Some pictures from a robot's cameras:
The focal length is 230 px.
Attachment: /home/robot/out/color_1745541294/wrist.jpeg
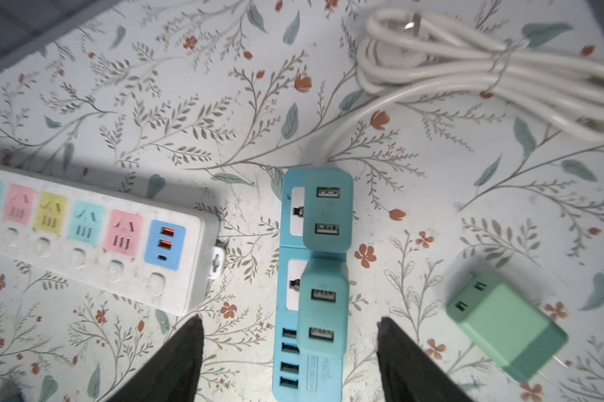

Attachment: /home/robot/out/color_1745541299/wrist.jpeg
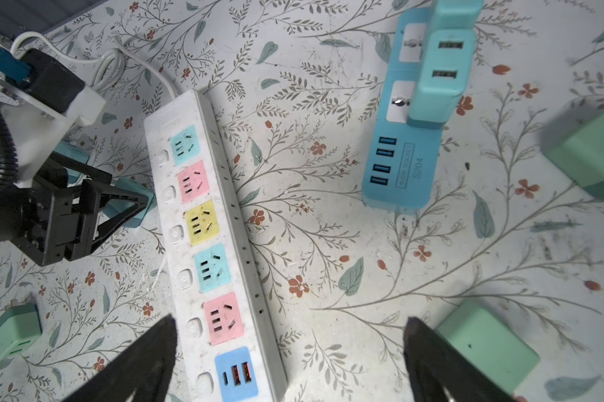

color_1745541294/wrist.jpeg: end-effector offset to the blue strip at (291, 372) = 0.2 centimeters right; 9.0 centimeters down; 3.3 centimeters forward
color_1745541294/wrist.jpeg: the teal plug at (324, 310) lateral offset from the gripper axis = 1.8 centimeters right
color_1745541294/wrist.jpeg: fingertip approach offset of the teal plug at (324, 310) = 2.0 centimeters
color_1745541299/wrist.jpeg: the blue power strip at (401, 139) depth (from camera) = 18.1 centimeters
